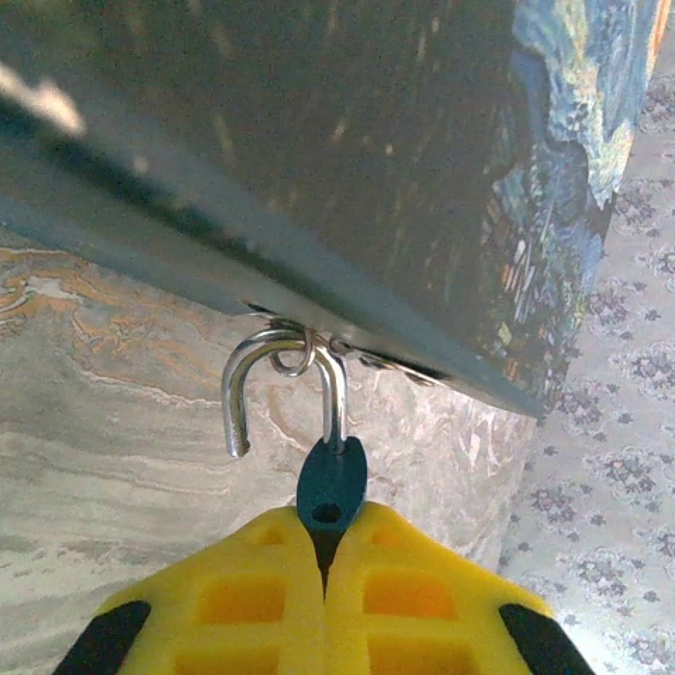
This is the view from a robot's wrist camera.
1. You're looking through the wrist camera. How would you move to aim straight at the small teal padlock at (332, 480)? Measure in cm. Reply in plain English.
You point straight at the small teal padlock at (332, 480) after moving 0.2 cm right and 1.2 cm up.
